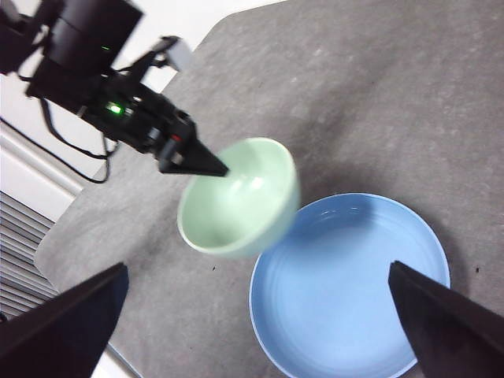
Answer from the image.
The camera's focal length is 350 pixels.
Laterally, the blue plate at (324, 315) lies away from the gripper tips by 2.6in to the right.
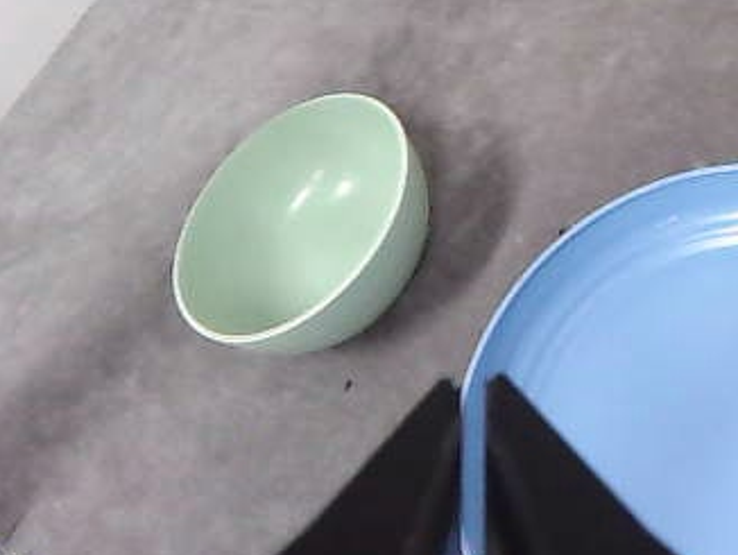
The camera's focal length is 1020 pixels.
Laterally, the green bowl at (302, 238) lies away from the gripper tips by 3.5in to the left.
